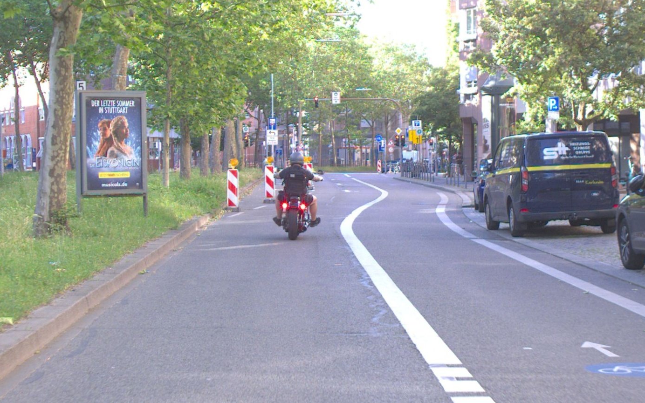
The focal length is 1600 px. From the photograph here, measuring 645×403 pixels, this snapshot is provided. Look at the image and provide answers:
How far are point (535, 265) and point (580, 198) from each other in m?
7.31

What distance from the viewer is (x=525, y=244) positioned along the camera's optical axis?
27.7 m

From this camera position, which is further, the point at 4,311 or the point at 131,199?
the point at 131,199

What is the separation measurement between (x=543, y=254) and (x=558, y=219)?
5.11 metres

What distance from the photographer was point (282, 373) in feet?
36.4

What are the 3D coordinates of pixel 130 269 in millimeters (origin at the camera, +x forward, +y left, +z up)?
(18630, 2238, -795)

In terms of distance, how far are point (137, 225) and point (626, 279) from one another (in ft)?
33.5

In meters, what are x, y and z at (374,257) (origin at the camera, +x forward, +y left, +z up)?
(23.65, -0.77, -0.83)

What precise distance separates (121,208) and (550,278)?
35.9ft

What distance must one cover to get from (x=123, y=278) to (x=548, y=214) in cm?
1358

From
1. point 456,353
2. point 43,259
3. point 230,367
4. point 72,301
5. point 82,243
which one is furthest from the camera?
point 82,243

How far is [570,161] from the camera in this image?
29.4 m

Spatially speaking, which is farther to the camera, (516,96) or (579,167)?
(516,96)

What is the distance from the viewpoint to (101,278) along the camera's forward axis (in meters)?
17.3

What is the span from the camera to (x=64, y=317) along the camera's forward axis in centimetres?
1337

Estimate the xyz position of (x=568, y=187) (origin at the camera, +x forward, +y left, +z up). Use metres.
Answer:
(29.31, -4.50, 0.25)

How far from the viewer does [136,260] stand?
20428 millimetres

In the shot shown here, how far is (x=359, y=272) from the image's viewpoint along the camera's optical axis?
68.3 ft

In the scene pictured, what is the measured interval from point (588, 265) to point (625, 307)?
20.8 ft

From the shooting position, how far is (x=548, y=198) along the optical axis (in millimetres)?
29393

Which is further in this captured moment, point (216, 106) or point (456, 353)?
point (216, 106)

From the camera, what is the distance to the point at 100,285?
16528mm

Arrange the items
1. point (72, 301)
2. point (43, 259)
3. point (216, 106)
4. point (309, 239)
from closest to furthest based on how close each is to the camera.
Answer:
point (72, 301) → point (43, 259) → point (309, 239) → point (216, 106)
